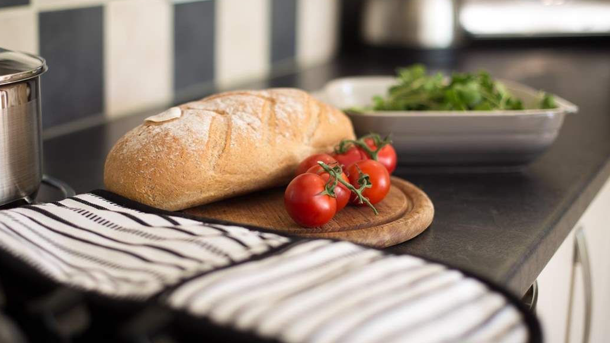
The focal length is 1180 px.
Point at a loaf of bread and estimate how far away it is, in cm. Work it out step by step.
Pixel: (221, 146)
Edge pixels: (104, 176), (344, 116)
Size in pixels = √((344 − 104)² + (176 − 116)²) = 247 px
Actual size ≈ 22.1 cm
Distance from the camera = focal length × actual size / size in pixels = 1180 × 22.1 / 247 = 105.6 cm
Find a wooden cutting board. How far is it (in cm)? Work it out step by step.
Pixel: (343, 226)
Edge pixels: (185, 211), (430, 217)
Size in pixels = √((430 − 185)² + (217 − 211)²) = 245 px
Actual size ≈ 21.5 cm
Distance from the camera = focal length × actual size / size in pixels = 1180 × 21.5 / 245 = 103.6 cm
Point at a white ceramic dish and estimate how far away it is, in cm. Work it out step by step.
Pixel: (453, 125)
Edge pixels: (315, 93), (554, 138)
Size in pixels = √((554 − 315)² + (138 − 93)²) = 243 px
Actual size ≈ 24.9 cm
Distance from the camera = focal length × actual size / size in pixels = 1180 × 24.9 / 243 = 120.9 cm
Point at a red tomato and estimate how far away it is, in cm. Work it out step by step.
Pixel: (308, 201)
Edge pixels: (294, 178), (323, 224)
Size in pixels = √((323 − 294)² + (224 − 178)²) = 54 px
Actual size ≈ 4.5 cm
Distance from the camera = focal length × actual size / size in pixels = 1180 × 4.5 / 54 = 98.3 cm
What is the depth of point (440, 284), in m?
0.804
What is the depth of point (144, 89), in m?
1.528
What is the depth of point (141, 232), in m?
0.900
